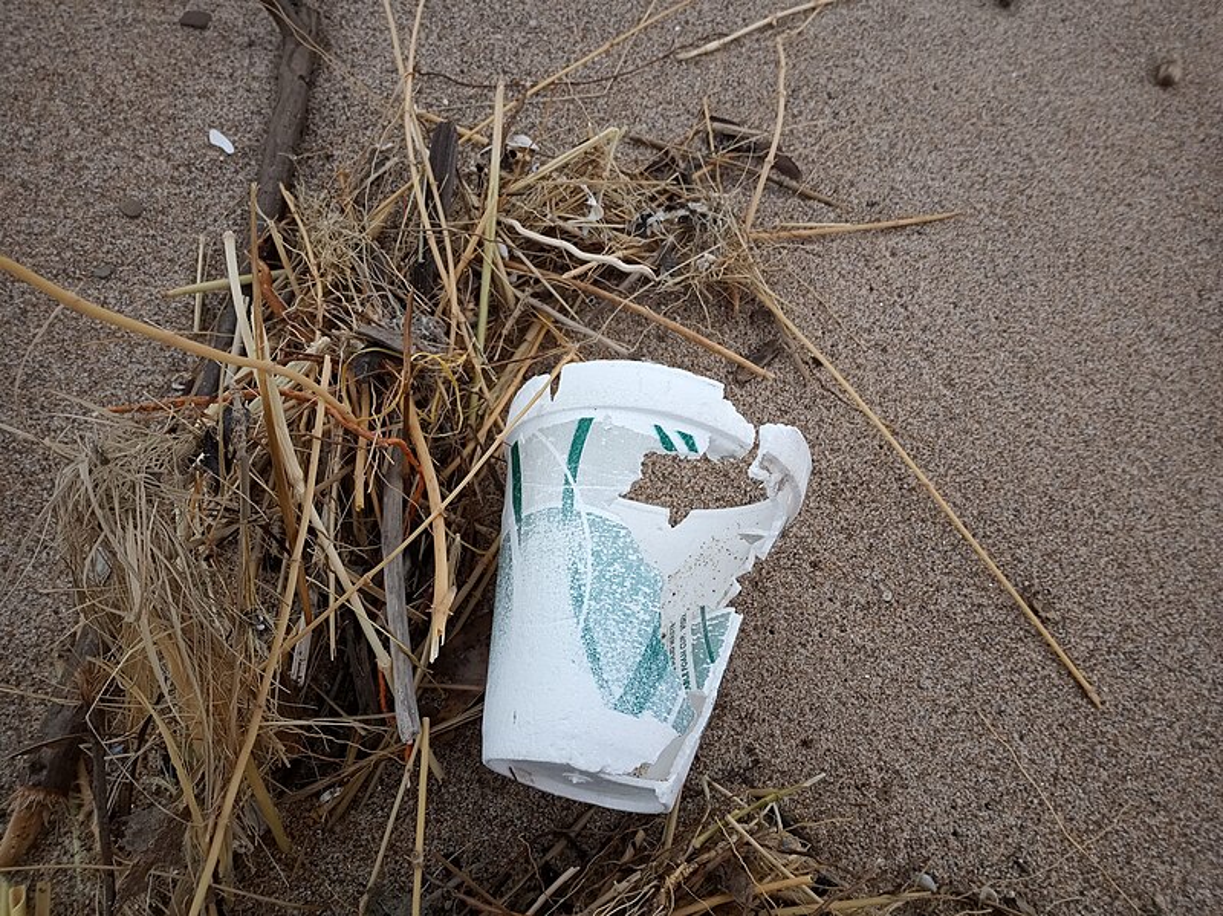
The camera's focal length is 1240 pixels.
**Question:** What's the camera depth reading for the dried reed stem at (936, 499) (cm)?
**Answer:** The z-distance from the camera to the dried reed stem at (936, 499) is 32.7 cm.

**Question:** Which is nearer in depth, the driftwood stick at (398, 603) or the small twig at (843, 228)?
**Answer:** Out of the driftwood stick at (398, 603) and the small twig at (843, 228), closest to the camera is the driftwood stick.

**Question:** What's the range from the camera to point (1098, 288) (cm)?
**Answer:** The z-distance from the camera to point (1098, 288) is 34.9 cm.

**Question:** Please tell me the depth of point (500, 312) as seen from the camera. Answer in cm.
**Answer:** Seen from the camera, point (500, 312) lies at a depth of 33.5 cm.

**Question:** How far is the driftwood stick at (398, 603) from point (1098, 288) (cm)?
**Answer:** The distance separating the driftwood stick at (398, 603) and point (1098, 288) is roughly 21.2 cm.

